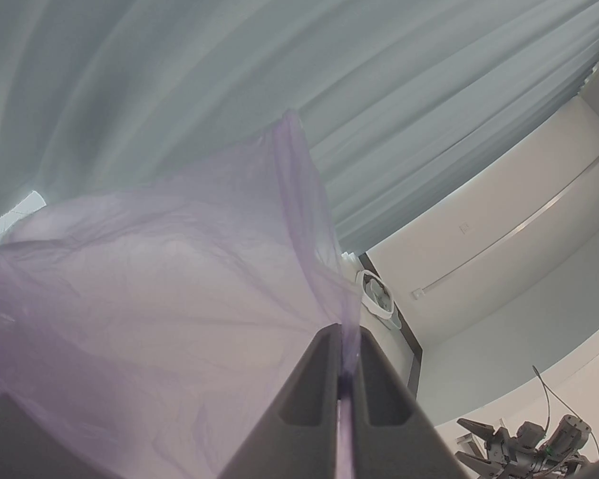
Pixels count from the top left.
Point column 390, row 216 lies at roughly 145.2 cm from the camera.
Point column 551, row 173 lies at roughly 134.2 cm from the camera.
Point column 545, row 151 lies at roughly 135.4 cm from the camera.
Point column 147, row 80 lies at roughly 27.6 cm from the camera.
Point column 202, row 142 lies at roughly 48.2 cm from the camera.
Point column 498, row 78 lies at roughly 58.0 cm from the camera.
